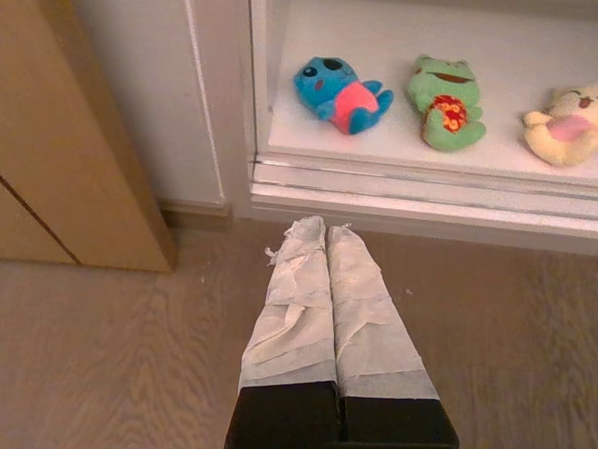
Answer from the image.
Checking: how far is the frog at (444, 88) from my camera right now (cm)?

Roughly 79.4 centimetres from the viewpoint.

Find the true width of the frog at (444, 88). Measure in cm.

That'd be about 11.8 centimetres.

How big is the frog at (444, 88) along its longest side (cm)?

18.0 centimetres, roughly.

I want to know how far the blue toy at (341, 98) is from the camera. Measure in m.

It's about 0.782 metres away.

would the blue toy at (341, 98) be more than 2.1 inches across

yep

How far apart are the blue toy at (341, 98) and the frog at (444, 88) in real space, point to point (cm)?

19.0 centimetres or so.

